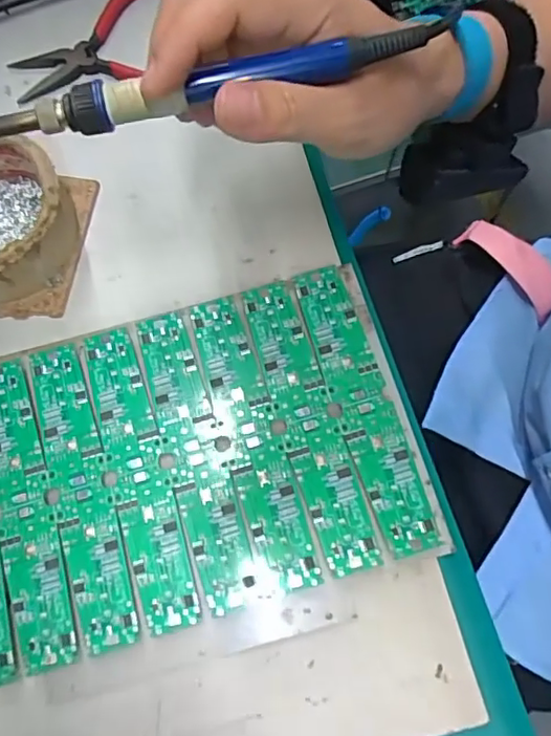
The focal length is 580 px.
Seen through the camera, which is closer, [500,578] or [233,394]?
[233,394]

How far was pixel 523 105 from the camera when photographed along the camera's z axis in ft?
1.002

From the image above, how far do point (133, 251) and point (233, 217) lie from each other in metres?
0.060

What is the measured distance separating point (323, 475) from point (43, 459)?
13.9 centimetres

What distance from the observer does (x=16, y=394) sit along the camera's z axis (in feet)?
0.966

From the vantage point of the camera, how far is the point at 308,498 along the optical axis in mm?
284

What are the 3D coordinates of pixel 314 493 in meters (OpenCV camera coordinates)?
(0.018, 0.060, 0.285)

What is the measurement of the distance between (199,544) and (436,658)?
0.392 feet

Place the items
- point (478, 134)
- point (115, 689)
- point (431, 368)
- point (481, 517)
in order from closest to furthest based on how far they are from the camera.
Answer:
point (115, 689) → point (478, 134) → point (481, 517) → point (431, 368)

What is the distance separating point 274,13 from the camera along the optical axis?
0.706ft

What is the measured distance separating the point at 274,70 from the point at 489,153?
5.98 inches

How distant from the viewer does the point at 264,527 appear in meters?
0.279

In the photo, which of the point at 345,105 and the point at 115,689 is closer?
the point at 345,105

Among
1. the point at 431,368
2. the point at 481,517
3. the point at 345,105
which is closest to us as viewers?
the point at 345,105

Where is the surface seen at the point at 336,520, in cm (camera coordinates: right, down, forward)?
(2.8, 7.2, 28.1)

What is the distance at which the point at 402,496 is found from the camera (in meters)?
0.284

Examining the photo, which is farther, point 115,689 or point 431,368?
point 431,368

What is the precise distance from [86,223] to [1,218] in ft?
0.152

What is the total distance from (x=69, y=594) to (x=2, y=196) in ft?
0.722

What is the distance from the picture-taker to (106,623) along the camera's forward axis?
0.267 metres

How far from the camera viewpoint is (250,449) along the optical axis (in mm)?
289

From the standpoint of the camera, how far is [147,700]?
266 millimetres

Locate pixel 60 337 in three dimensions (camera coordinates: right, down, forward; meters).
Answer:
(-0.118, -0.017, 0.312)
